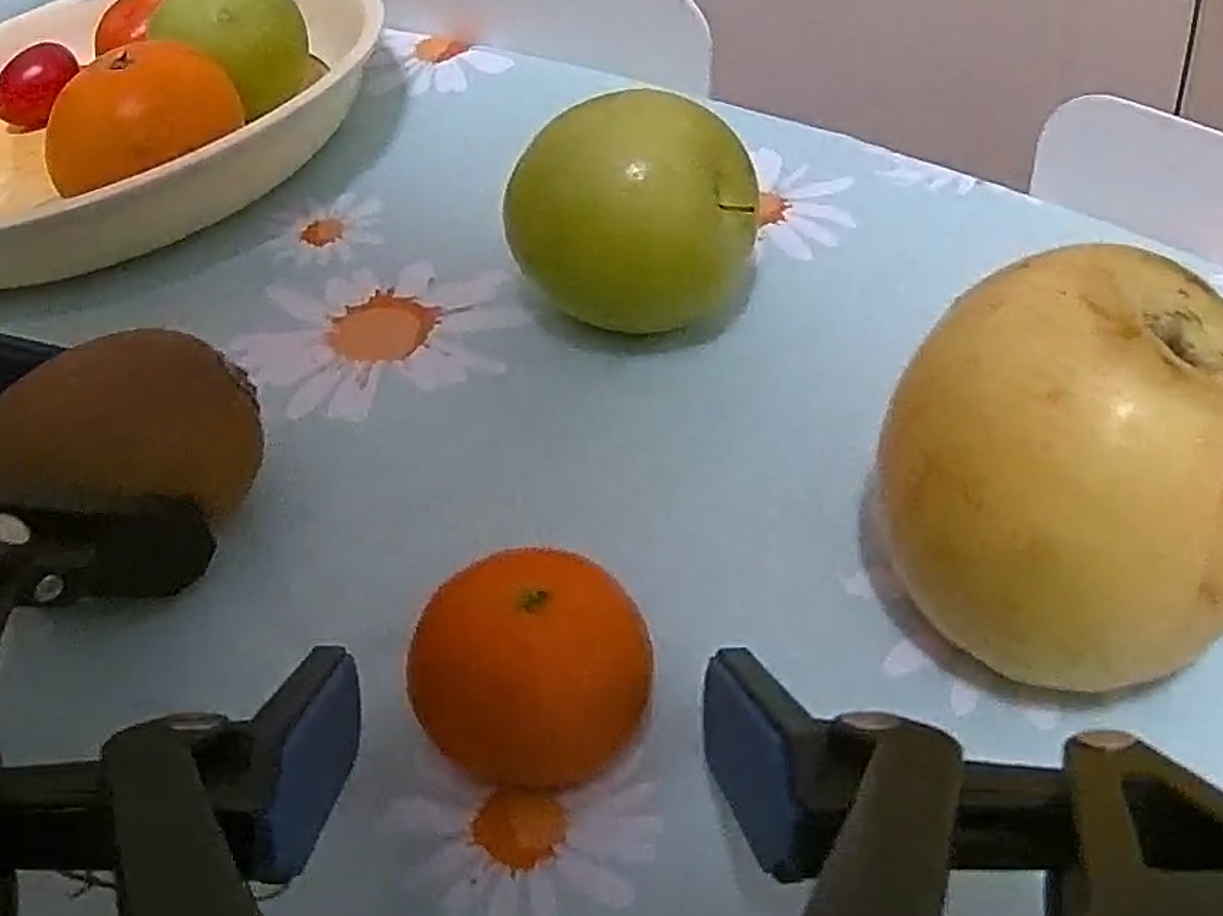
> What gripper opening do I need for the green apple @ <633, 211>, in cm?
From the image, the width of the green apple @ <633, 211> is estimated at 5.5 centimeters.
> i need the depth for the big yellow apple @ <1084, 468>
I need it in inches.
From the lens, the big yellow apple @ <1084, 468> is about 5.2 inches away.
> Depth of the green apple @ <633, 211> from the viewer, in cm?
Measured from the camera, the green apple @ <633, 211> is 21.2 centimeters away.
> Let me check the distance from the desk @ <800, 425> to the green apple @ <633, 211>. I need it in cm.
The 3D distance between the desk @ <800, 425> and the green apple @ <633, 211> comes to 5.5 centimeters.
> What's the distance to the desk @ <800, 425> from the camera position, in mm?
Seen from the camera, the desk @ <800, 425> lies at a depth of 216 millimeters.
